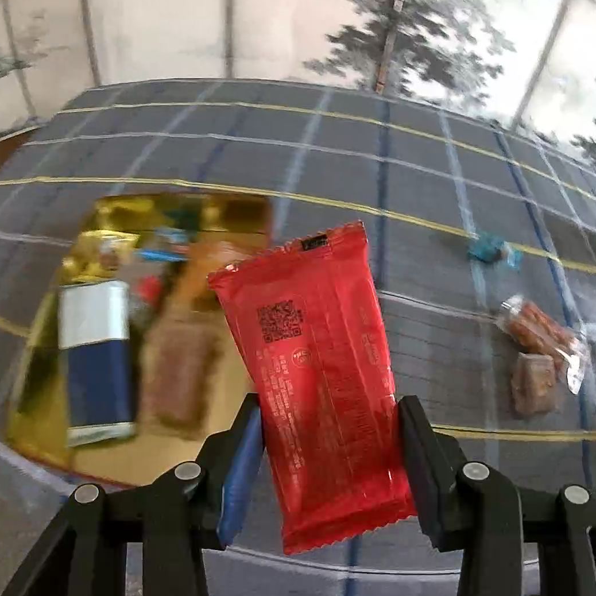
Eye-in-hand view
Which way, up or down in the image, would the gold tin tray at pixel (234, 217) have to slide to end up at the red packet?

Down.

The red packet doesn't move, so does the gold tin tray at pixel (234, 217) have to travel farther from the camera or closer to the camera to get to it?

Closer.

In this gripper camera view, is the red packet too wide to fit between fingers that open to 20 mm?

Yes.

